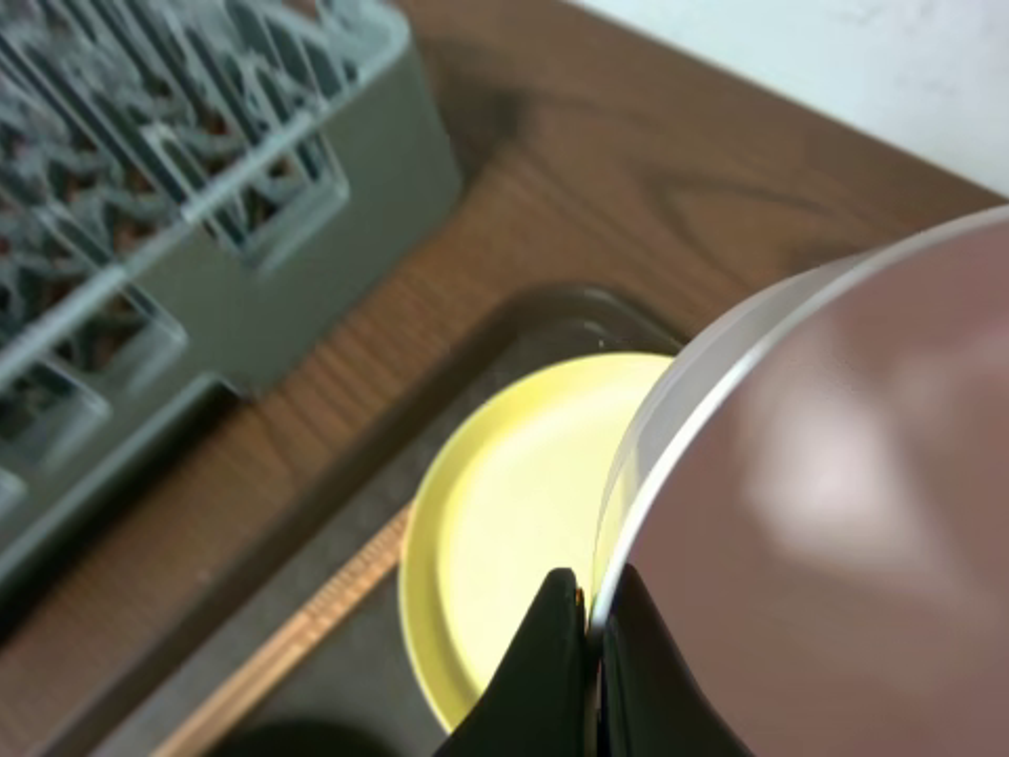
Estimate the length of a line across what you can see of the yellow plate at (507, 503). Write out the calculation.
Actual span ≈ 15.3 cm
Opposite edges: (437, 713), (567, 363)
Apparent span = √((567 − 437)² + (713 − 363)²) = 373 px
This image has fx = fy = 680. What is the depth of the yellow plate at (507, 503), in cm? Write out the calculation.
Distance from the camera = focal length × actual span ÷ apparent span = 680 × 15.3 ÷ 373 = 27.9 cm
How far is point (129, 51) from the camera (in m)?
0.40
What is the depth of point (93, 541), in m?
0.30
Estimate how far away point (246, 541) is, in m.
0.30
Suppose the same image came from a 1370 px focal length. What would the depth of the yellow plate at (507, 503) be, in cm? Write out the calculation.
Distance from the camera = focal length × actual span ÷ apparent span = 1370 × 15.3 ÷ 373 = 56.2 cm
